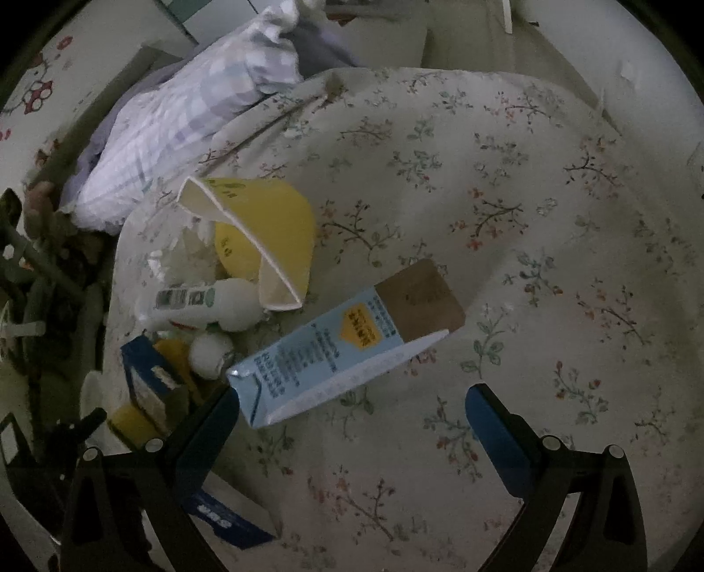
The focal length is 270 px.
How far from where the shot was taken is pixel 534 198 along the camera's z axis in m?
0.15

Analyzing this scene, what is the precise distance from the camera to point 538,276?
13.9 centimetres

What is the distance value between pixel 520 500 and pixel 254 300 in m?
0.20

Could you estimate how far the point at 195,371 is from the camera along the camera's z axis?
15.7 centimetres

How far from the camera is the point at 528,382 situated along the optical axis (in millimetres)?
125

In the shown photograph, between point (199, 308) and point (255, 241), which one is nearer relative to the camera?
point (255, 241)

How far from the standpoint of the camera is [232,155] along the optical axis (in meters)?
0.24

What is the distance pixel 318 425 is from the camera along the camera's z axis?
0.15 meters

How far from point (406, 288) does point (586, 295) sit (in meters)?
0.12

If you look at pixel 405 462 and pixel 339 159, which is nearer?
pixel 405 462

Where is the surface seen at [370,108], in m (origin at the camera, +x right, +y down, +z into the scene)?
(0.016, -0.204, 0.220)

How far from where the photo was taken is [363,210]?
0.19m

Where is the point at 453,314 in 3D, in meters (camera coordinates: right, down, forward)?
(0.040, 0.002, 0.104)

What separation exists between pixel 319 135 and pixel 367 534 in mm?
333

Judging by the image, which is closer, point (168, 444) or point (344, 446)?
point (168, 444)

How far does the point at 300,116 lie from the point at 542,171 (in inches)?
9.57

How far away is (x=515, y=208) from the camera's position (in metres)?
0.15
